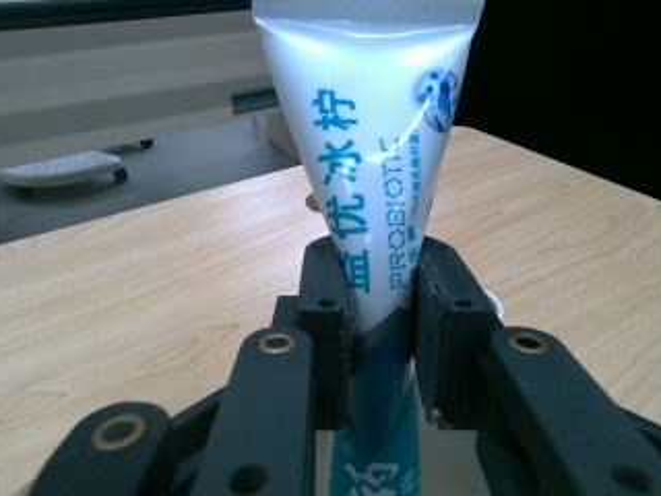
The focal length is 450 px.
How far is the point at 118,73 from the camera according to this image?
3.763 feet

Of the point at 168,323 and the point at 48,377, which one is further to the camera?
the point at 168,323

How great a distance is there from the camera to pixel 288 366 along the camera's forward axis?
6.6cm

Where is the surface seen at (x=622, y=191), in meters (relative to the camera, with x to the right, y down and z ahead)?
(0.269, -0.052, 0.410)

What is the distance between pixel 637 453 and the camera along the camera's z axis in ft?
0.162

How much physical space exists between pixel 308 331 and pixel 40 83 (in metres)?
1.290

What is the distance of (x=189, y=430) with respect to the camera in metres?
0.064

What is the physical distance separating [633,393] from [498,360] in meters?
0.218

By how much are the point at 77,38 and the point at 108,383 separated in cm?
111.9

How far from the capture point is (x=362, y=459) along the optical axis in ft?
0.302

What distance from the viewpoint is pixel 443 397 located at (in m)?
0.080

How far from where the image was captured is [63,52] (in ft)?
3.508

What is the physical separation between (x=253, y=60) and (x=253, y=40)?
5.5cm

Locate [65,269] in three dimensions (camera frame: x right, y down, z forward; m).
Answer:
(-0.196, 0.016, 0.329)

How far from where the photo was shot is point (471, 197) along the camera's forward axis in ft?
1.333

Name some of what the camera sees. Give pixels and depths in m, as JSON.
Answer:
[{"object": "white toothpaste tube", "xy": [372, 156], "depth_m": 0.080}]

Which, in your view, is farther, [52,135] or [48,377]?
[52,135]

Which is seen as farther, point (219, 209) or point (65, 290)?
point (219, 209)
